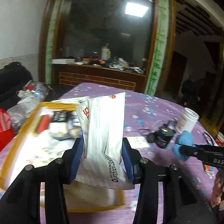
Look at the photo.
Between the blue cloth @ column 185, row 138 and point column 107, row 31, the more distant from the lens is point column 107, row 31.
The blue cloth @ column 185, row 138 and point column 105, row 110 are 187 mm apart.
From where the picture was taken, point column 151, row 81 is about 1384 mm away.
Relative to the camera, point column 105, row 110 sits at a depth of 114 mm.
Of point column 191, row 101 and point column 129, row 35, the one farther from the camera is point column 191, row 101.
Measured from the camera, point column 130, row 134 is 338 mm away.
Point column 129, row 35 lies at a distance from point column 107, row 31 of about 293 mm.
